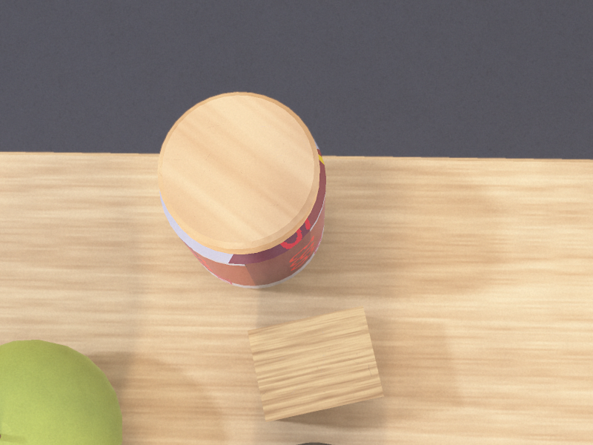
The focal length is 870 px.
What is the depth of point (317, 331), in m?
0.35
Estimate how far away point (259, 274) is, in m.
0.36
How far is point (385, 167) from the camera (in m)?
0.41
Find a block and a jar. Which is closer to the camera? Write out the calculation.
Block: at (315, 363), depth ≈ 35.2 cm
Jar: at (244, 188), depth ≈ 31.2 cm
Compare the depths: 31.2 < 35.2
Closer to the camera: jar
